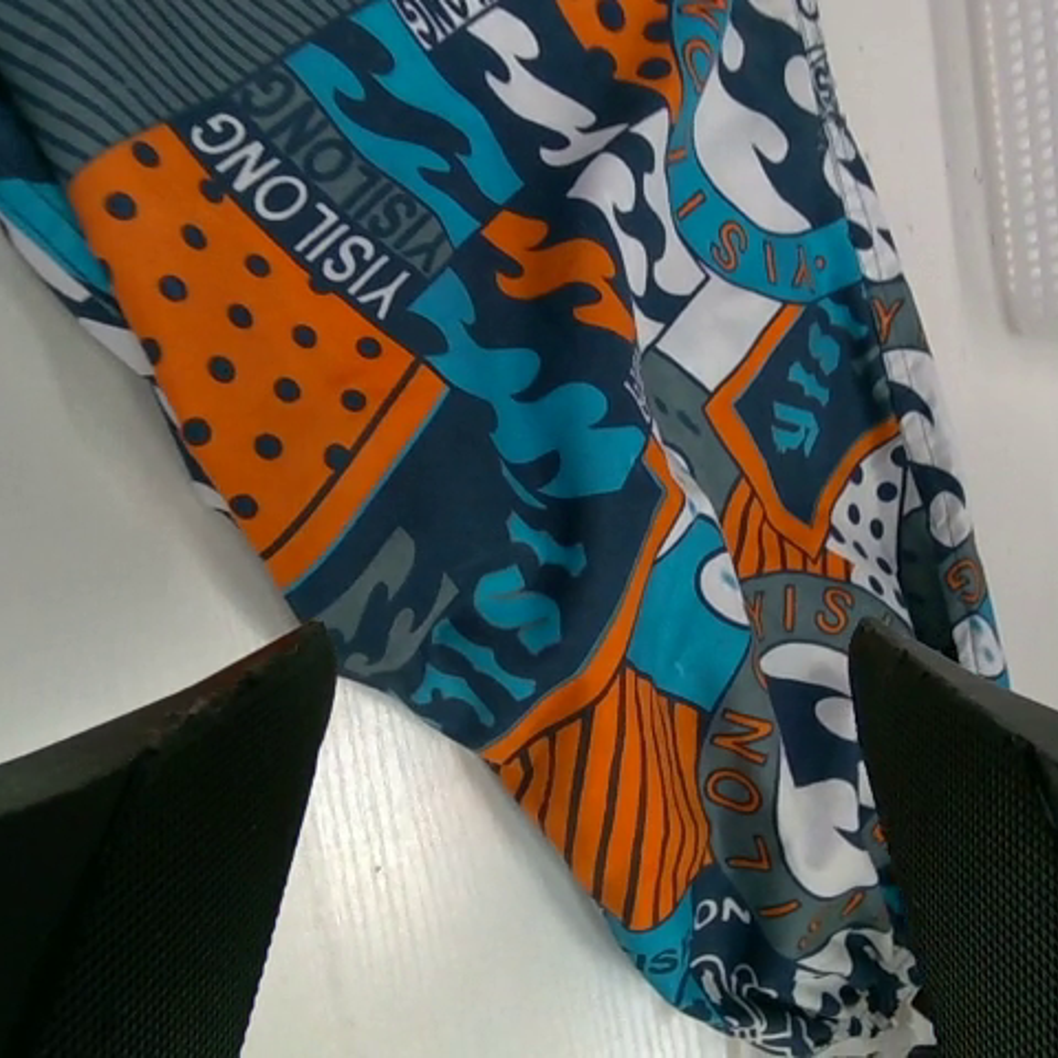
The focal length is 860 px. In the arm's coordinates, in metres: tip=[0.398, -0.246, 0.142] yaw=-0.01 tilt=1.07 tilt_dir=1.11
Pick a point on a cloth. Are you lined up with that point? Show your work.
Cloth: at (549, 375)
Where the gripper would land if lowered vertically: (360, 607)
Offset right in the image ≈ 0.057 m
Offset up in the image ≈ 0.068 m
Image right, in the arm's axes = (cos(yaw), sin(yaw)) = (cos(-0.01), sin(-0.01)) = (1.000, -0.010)
Image up, in the arm's axes = (-sin(yaw), cos(yaw)) = (0.010, 1.000)
Move = offset right × image right + offset up × image up = 0.057 × (1.000, -0.010) + 0.068 × (0.010, 1.000) = (0.058, 0.067) m
Goal = tip + move = (0.398, -0.246) + (0.058, 0.067) = (0.456, -0.179) m
Distance to move = √(0.058² + 0.067²) = 0.089 m
Lined up (within 0.02 m)? 0.089 ≥ 0.02, so no
